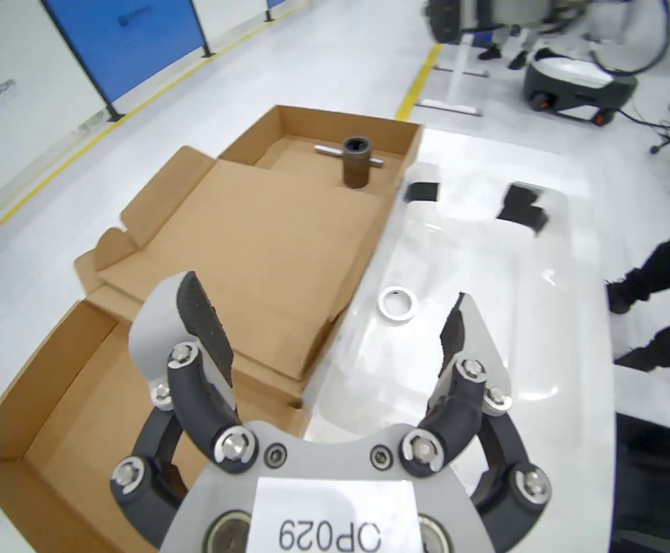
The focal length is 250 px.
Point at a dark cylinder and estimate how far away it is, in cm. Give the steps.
Location: (357, 150)
Edge pixels: (343, 162), (369, 162)
Span in the image = 369 - 343 = 26 px
Real span ≈ 4.6 cm
Distance from the camera = focal length × real span / span in the image = 250 × 4.6 / 26 = 44.2 cm
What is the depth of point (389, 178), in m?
0.47
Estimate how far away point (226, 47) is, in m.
3.00
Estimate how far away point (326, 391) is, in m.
0.29
